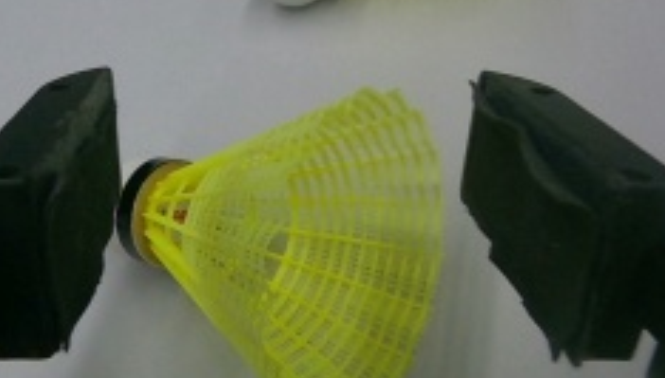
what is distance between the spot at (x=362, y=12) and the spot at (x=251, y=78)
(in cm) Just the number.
4.3
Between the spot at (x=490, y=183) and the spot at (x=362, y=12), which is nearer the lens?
spot at (x=490, y=183)
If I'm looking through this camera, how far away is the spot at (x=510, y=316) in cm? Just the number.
14.4
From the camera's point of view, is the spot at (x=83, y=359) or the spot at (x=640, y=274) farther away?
spot at (x=83, y=359)
